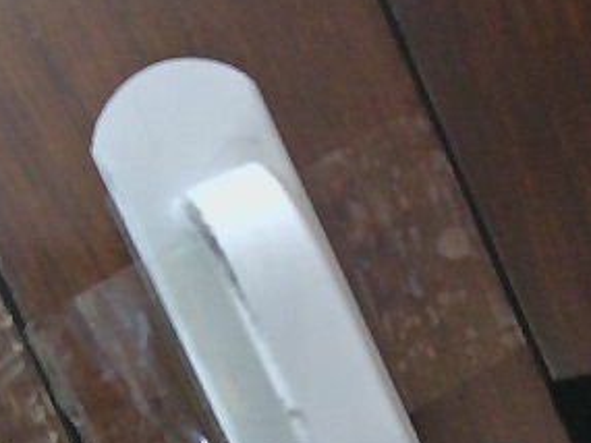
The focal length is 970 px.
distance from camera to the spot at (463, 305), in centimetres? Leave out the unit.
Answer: 17.3
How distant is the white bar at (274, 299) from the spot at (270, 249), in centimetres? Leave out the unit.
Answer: 0.7
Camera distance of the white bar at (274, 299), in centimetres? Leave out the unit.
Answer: 13.2
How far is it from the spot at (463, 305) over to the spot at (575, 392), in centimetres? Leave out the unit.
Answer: 2.8
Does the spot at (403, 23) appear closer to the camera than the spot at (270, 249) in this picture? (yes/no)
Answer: No.
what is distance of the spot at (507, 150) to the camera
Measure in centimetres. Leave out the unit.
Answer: 17.7
